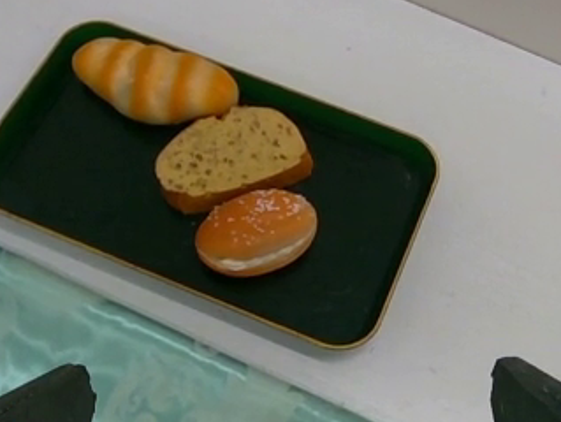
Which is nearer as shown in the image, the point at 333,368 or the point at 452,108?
the point at 333,368

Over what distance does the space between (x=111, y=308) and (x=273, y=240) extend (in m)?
0.120

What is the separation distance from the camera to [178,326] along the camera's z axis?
47.2 cm

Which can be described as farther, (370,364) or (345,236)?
(345,236)

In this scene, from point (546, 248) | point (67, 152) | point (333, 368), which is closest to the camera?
point (333, 368)

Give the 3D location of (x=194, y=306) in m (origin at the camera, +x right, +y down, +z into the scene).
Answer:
(-0.059, 0.067, 0.481)

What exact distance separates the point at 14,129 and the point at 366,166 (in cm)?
26.6

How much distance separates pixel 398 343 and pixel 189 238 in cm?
16.6

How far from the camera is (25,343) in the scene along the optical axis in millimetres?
463

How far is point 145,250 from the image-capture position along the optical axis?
500mm

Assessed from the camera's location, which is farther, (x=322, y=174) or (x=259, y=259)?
(x=322, y=174)

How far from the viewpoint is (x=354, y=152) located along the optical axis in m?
0.542

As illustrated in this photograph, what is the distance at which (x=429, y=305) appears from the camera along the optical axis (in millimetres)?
482

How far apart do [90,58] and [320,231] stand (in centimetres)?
21.8

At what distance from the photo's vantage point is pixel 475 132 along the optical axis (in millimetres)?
553

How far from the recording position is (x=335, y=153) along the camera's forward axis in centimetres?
54.0

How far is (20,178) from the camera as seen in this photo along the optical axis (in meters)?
0.527

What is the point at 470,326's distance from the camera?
475mm

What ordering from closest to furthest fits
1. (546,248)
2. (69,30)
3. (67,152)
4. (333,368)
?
(333,368), (546,248), (67,152), (69,30)

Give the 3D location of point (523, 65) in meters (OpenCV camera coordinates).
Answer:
(0.203, -0.120, 0.586)

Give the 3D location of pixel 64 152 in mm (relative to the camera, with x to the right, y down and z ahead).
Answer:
(-162, -43, 538)

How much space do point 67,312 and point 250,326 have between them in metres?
0.124

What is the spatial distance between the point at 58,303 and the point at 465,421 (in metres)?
0.284
